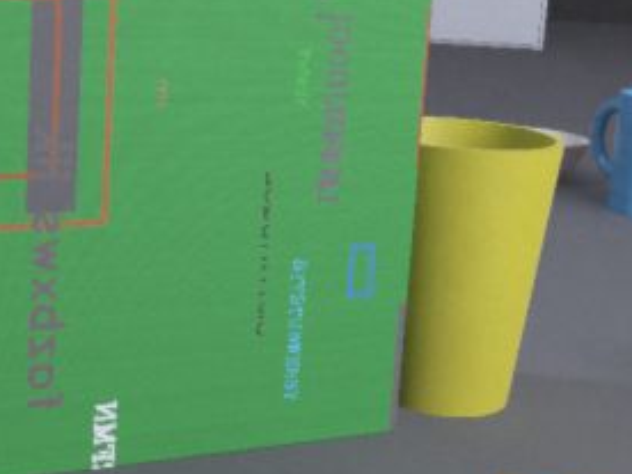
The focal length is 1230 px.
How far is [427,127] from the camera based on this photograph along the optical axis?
53.7 centimetres

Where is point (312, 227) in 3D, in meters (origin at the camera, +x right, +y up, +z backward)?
(-0.001, 0.003, -0.441)

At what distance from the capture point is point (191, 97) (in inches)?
15.97

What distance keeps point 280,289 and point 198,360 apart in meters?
0.039

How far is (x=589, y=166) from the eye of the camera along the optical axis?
1.078m

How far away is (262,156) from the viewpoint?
0.424 metres

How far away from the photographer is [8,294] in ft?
1.285

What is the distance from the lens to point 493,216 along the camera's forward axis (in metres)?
0.475

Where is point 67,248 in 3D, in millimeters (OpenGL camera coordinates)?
(-81, -4, -398)

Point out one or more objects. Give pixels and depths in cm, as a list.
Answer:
- cup (472, 262): 48.0 cm

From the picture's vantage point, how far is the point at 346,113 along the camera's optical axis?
0.436m

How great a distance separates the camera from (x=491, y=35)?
215.7 centimetres
